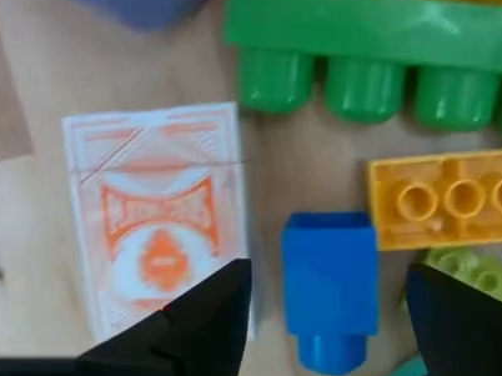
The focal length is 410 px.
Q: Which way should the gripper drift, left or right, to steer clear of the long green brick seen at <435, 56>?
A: Left
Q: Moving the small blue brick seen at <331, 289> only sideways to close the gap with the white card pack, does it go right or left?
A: Left
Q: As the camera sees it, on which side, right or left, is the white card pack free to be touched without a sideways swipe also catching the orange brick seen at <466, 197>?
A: Left
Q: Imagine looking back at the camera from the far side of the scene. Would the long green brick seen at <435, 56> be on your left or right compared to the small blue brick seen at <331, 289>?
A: Left
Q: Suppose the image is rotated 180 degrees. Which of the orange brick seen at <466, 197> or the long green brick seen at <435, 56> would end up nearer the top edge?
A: The orange brick
